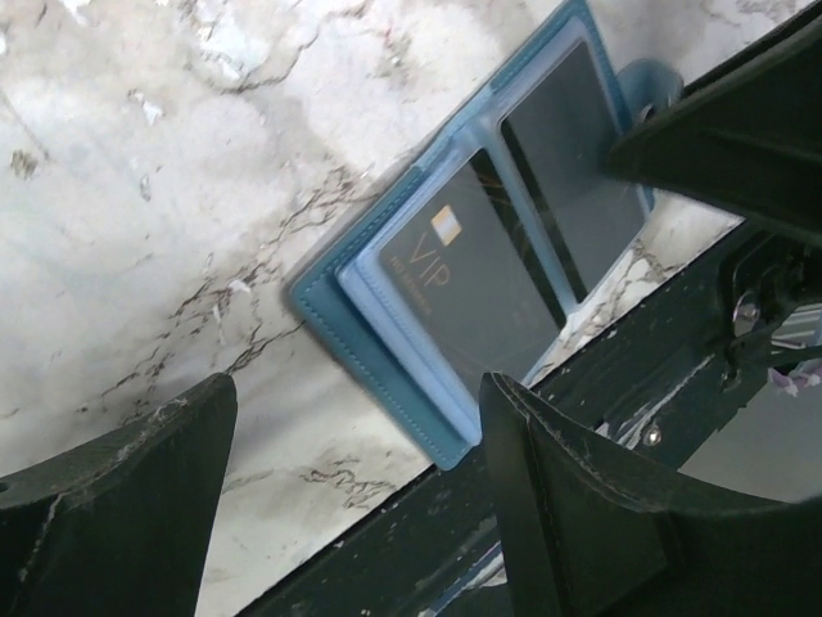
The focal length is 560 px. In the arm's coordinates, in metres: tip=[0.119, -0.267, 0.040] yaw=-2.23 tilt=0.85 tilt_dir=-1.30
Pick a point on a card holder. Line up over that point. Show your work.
Card holder: at (364, 318)
Spot straight below the gripper: (306, 357)
Error right in the picture ≈ 0.019 m
Error up in the picture ≈ 0.011 m
Picture right, in the arm's axes = (cos(yaw), sin(yaw)) = (cos(-2.23), sin(-2.23)) = (-0.612, -0.790)
Picture up, in the arm's axes = (-sin(yaw), cos(yaw)) = (0.790, -0.612)
Move = error right * picture right + error up * picture up = 0.019 * (-0.612, -0.790) + 0.011 * (0.790, -0.612) = (-0.003, -0.022) m
Target = tip + move = (0.119, -0.267) + (-0.003, -0.022) = (0.116, -0.289) m
Length of the move = sqrt((-0.003)^2 + (-0.022)^2) = 0.022 m
Lined up before the move (within 0.02 m)? 0.022 >= 0.02, so no
